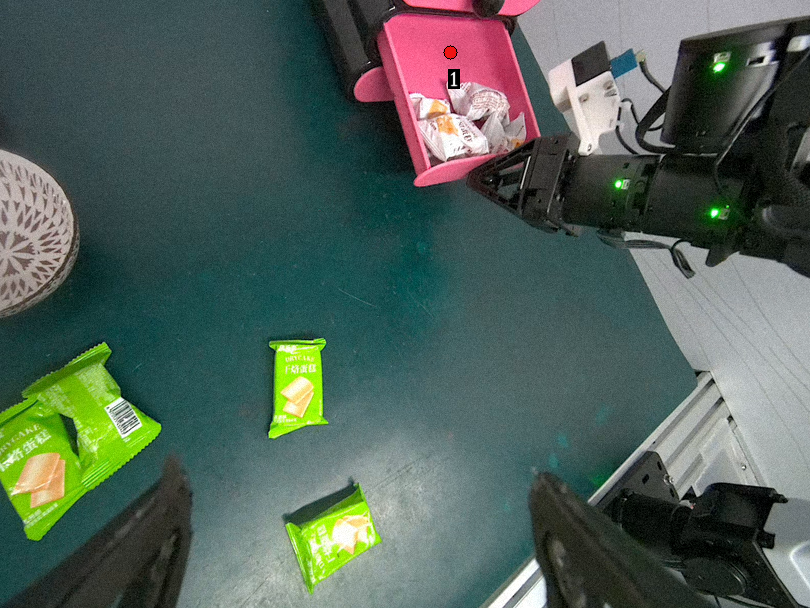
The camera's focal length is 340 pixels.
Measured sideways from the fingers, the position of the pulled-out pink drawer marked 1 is 3.7 inches to the right.
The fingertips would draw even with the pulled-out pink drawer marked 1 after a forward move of 14.9 inches.
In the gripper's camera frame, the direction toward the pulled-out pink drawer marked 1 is up.
